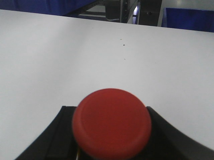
### The red button at x=112, y=123 and pixel x=63, y=75: which is further from the camera?
Checking the red button at x=112, y=123 against pixel x=63, y=75, the farther from the camera turns out to be pixel x=63, y=75.

### Pixel x=111, y=150 and pixel x=103, y=58: which is further from the camera?
Checking pixel x=111, y=150 against pixel x=103, y=58, the farther from the camera turns out to be pixel x=103, y=58.

### Pixel x=165, y=141 and pixel x=103, y=71: which is further from the camera?
Checking pixel x=165, y=141 against pixel x=103, y=71, the farther from the camera turns out to be pixel x=103, y=71.

### I'm wondering how far pixel x=86, y=55 is from pixel x=111, y=150. (in millimeters)
Pixel x=111, y=150 and pixel x=86, y=55 sit about 174 mm from each other.

